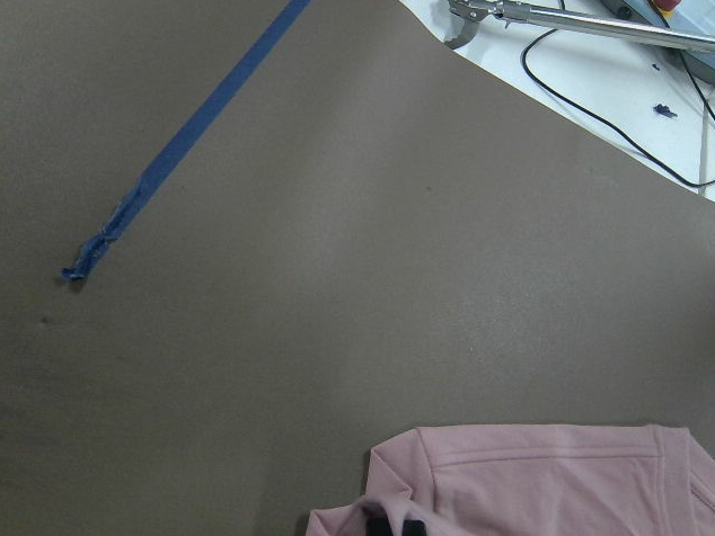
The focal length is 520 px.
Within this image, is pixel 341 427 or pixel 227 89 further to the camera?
pixel 227 89

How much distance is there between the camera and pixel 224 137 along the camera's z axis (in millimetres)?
266

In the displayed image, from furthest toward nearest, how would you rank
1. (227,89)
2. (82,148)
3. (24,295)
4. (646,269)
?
1. (646,269)
2. (227,89)
3. (82,148)
4. (24,295)

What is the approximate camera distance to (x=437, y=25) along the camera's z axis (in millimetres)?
528

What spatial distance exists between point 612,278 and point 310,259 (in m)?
0.18

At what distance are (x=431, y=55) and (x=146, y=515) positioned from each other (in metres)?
0.30

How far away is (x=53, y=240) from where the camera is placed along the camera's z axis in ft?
0.72

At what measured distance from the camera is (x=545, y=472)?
0.789 feet

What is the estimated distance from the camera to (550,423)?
0.25 meters

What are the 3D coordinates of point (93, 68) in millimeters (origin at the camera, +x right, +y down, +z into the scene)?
(-131, -99, 259)

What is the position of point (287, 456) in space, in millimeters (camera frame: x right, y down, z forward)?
(-28, 76, 211)

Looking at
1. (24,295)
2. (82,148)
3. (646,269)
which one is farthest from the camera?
(646,269)

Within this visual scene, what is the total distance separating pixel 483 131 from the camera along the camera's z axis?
0.33 meters

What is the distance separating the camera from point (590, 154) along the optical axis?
1.148ft

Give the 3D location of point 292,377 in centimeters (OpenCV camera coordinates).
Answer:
(-2.8, 4.7, 22.5)

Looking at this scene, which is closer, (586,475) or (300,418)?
(300,418)

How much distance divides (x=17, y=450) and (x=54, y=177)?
0.377ft

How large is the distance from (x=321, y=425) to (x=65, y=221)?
0.456ft

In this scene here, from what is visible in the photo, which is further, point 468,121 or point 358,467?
point 468,121

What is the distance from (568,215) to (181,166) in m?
0.22

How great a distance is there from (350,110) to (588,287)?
0.17 metres

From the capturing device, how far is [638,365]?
28.6 cm

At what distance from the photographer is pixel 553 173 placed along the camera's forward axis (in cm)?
33.0
